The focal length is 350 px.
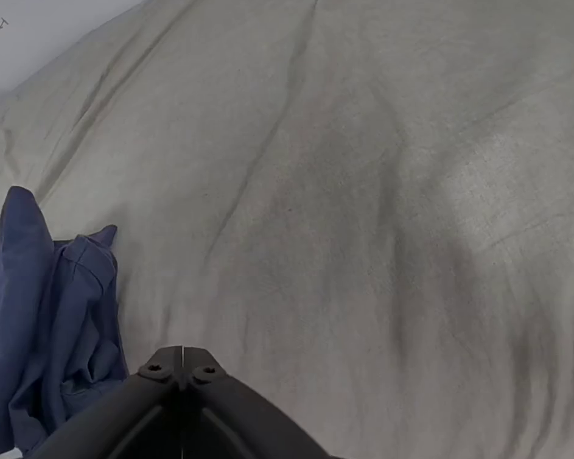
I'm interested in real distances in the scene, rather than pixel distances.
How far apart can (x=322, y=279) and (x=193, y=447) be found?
4.19 inches

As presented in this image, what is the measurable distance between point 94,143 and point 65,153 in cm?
5.0

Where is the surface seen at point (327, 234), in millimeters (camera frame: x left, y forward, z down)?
(-22, 186, 3)

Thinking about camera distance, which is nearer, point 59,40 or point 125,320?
point 125,320

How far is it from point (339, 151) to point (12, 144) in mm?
626

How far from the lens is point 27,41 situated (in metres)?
0.909

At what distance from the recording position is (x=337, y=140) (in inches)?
8.64

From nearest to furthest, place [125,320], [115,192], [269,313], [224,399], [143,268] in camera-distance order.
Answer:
[224,399] < [269,313] < [125,320] < [143,268] < [115,192]

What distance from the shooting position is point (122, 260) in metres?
0.232

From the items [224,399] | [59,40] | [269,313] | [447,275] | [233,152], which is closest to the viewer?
[224,399]

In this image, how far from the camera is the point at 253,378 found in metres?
0.155

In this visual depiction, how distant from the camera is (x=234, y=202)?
8.86 inches

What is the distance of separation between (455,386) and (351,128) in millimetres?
160

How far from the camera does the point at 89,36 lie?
0.830 meters

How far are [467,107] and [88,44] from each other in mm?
934

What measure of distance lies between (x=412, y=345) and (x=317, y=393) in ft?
0.148

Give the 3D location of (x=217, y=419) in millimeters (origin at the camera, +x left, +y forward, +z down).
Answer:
(13, 72, 44)

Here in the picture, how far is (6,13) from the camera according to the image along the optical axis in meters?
0.796

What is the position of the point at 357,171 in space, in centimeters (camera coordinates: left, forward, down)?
(-4.2, 20.1, -3.3)

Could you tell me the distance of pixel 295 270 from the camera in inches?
7.12

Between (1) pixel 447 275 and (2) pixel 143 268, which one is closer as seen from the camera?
(1) pixel 447 275

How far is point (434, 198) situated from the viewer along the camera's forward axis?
0.568ft

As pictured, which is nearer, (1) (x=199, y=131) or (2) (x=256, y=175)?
(2) (x=256, y=175)
